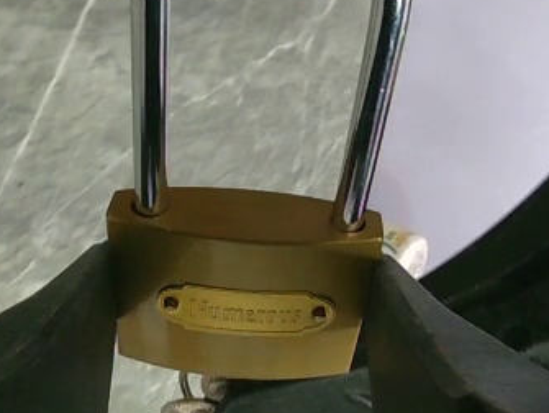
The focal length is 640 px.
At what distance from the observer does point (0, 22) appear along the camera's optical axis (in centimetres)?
27.7

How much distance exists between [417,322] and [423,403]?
0.015 meters

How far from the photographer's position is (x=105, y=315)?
0.123 m

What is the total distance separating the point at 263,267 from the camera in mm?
129

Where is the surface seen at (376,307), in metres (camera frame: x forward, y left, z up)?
(0.128, -0.020, -0.020)

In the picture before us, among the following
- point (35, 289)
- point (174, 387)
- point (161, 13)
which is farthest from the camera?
point (174, 387)

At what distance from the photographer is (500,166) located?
663 mm

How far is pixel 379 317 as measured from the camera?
0.405 feet

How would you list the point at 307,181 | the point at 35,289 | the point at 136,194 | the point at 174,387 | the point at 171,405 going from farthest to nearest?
the point at 307,181 > the point at 174,387 > the point at 35,289 > the point at 171,405 > the point at 136,194

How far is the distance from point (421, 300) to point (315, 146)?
0.470 meters

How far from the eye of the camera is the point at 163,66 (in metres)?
0.114

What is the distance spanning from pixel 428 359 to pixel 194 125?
34.5 cm

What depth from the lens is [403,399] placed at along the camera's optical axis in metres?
0.101

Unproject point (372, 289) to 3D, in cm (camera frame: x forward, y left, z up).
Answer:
(13.2, -2.0, -1.7)

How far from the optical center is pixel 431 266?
0.718m

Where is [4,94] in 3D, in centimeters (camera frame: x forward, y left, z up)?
(29.1, 12.3, 5.1)

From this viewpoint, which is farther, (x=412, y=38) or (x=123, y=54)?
(x=412, y=38)

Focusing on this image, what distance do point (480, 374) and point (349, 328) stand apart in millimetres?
61

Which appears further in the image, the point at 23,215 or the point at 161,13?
the point at 23,215

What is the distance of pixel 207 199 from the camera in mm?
134

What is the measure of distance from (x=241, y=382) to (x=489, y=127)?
1.841ft

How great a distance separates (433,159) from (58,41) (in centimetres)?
48.2

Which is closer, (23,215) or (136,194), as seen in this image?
(136,194)
